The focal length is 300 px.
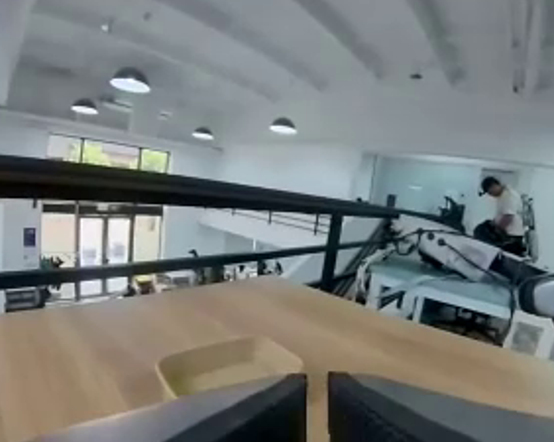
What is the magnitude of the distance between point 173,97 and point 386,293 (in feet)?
23.495

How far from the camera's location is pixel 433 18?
3.234 m

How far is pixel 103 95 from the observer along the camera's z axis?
609.8cm

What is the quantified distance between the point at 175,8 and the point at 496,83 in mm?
5333

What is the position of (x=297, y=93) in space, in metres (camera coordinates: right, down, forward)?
(0.430, -2.952, 6.571)

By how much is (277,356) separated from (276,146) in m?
6.906

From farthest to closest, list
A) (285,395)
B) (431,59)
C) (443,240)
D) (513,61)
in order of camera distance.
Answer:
(431,59), (513,61), (443,240), (285,395)

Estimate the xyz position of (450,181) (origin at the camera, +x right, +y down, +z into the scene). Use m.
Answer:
(3.388, -0.794, 5.220)

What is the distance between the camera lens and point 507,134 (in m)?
4.113

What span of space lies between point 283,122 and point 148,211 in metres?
4.187

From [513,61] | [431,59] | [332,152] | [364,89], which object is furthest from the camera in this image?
[332,152]

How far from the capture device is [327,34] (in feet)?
14.110

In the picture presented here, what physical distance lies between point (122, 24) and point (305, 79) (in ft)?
11.435

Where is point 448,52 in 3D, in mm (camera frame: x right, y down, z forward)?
(2649, -2727, 3885)

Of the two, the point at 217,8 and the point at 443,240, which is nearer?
the point at 443,240

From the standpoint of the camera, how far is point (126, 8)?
146.67 inches

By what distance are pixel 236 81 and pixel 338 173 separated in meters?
2.933

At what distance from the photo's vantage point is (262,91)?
645.6cm

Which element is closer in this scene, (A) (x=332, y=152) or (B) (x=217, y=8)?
(B) (x=217, y=8)

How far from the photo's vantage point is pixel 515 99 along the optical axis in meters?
3.962

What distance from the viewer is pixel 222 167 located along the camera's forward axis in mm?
7841

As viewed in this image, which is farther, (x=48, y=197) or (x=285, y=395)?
(x=48, y=197)

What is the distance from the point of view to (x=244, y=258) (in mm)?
1031
